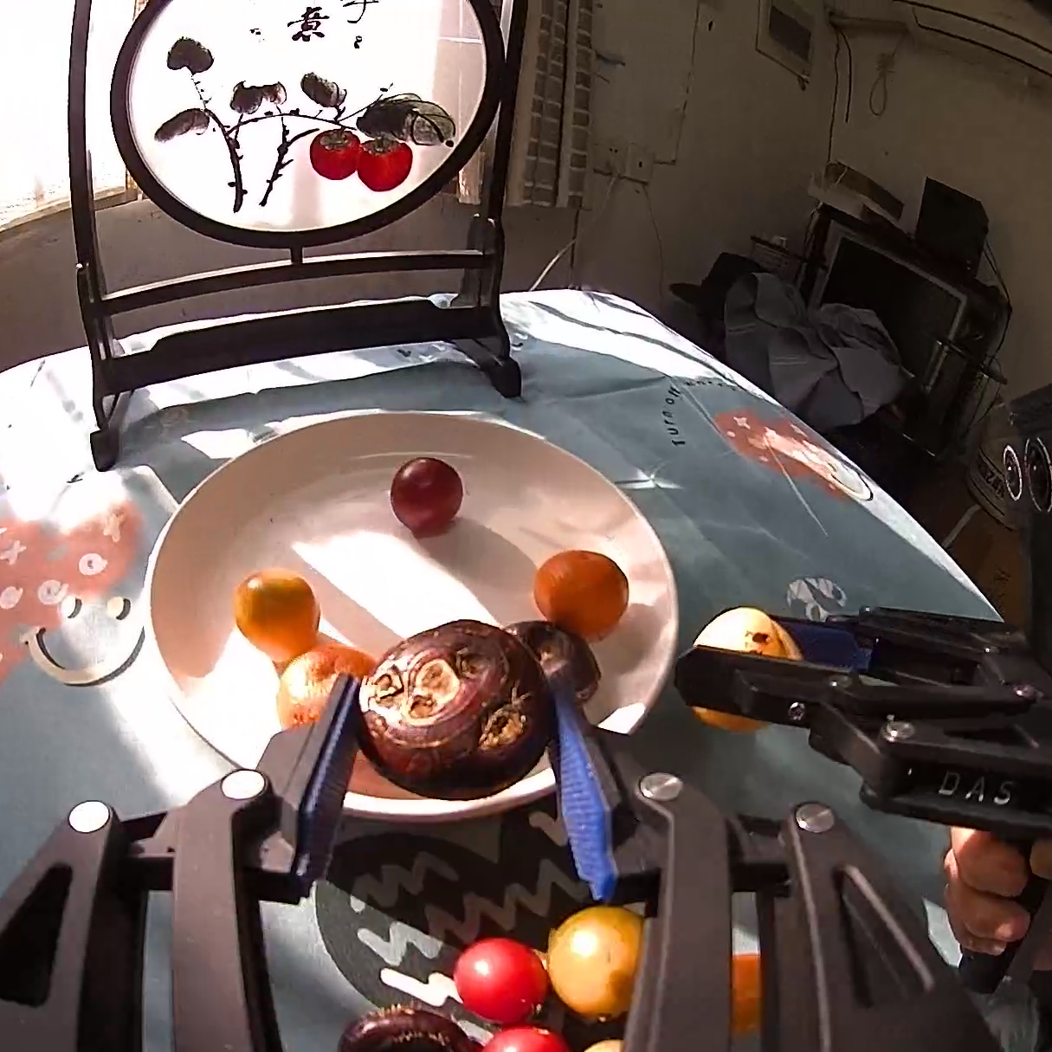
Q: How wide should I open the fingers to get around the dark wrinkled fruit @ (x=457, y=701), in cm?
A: 3.9 centimetres
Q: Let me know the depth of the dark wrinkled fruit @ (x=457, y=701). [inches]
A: 4.1 inches
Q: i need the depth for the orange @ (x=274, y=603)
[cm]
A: 21.2 centimetres
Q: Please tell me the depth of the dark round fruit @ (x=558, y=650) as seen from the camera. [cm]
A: 21.6 centimetres
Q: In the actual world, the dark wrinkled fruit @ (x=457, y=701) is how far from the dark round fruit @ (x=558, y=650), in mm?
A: 121 millimetres
